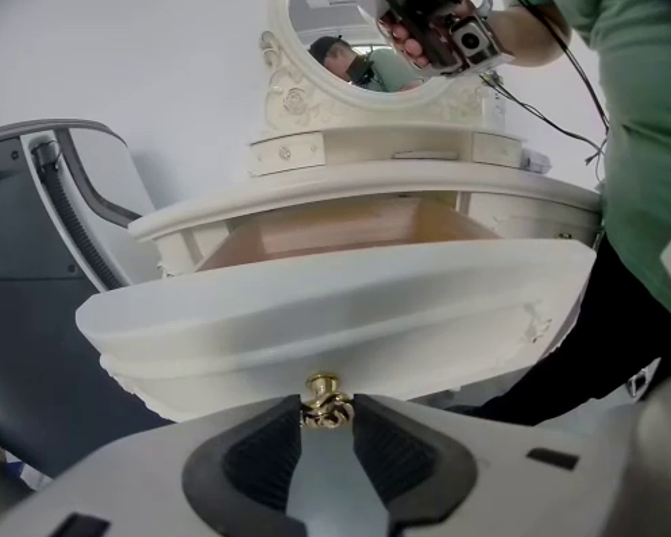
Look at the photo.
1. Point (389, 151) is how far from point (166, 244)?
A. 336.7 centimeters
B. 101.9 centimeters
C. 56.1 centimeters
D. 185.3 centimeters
C. 56.1 centimeters
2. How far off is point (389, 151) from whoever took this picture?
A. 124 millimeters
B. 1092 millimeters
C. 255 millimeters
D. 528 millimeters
D. 528 millimeters
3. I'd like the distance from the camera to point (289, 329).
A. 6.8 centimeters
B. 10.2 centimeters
B. 10.2 centimeters
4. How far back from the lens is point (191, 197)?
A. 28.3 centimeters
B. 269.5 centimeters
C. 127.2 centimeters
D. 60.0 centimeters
D. 60.0 centimeters
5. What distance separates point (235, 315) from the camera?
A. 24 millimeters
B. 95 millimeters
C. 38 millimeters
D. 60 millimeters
B. 95 millimeters
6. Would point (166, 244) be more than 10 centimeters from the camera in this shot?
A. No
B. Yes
B. Yes
